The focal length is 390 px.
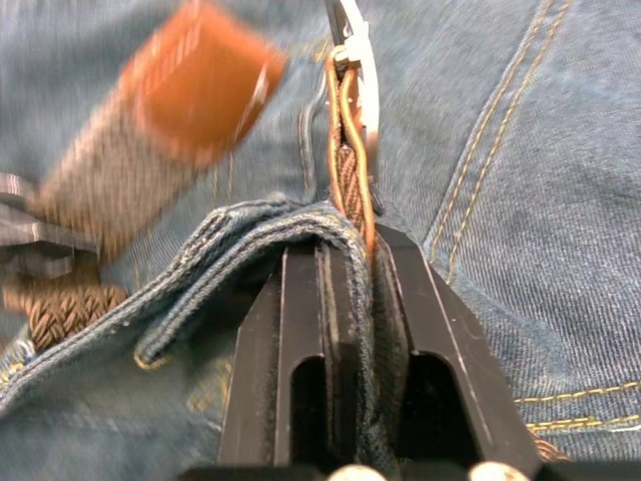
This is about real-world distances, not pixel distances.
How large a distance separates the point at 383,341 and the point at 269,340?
0.73 inches

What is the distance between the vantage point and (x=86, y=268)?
0.413ft

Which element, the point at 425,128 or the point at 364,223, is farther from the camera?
the point at 425,128

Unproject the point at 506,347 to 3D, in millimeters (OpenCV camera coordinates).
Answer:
(45, 27, 95)

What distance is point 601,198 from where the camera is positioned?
0.11 metres

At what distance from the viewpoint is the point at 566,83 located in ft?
0.47

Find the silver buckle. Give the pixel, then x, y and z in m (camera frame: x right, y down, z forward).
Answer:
[352,45], at (0.007, -0.044, 0.091)

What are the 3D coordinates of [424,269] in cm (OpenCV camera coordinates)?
(1.8, 0.6, 7.0)

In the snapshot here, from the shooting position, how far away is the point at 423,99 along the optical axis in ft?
0.51

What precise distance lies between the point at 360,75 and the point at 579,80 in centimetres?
10.1

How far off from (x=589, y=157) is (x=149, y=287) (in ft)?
0.43

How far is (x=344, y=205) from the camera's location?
0.261ft

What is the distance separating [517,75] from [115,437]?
7.12 inches

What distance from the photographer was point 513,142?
0.13 m

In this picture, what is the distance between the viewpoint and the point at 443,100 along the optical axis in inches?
6.04

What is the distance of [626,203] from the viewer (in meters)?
0.11

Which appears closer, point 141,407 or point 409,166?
point 141,407

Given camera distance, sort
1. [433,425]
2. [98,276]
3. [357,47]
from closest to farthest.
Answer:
[433,425], [357,47], [98,276]
